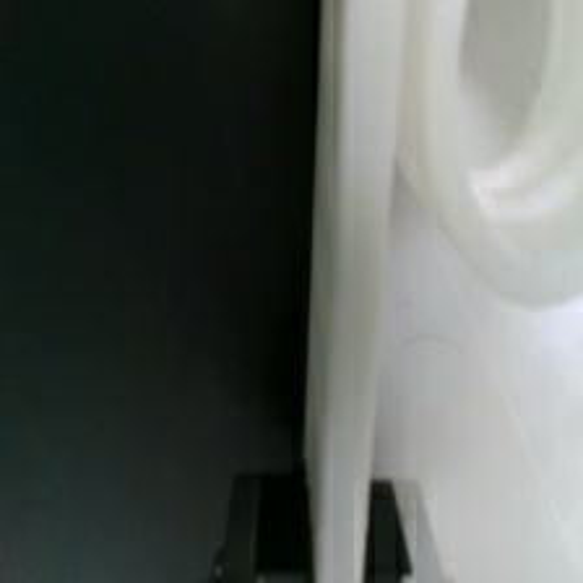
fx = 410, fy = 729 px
The camera is separated from the point at <144, 121> by 9.6 cm.
The point at <76, 287> sits 10.3 cm from the camera.
The point at <6, 550> and the point at <84, 516> sit about 2.4 cm from each other.
The camera sees the point at <81, 537> at a depth of 11.8 cm.
As the crow flies, the point at <76, 287> to the point at <66, 477> is 3.2 cm.
The distance from the camera to the point at <66, 477> comes out to 11.4 cm.
In this photo, of the point at <84, 516> and the point at <3, 45>, the one closer to the camera is the point at <3, 45>.
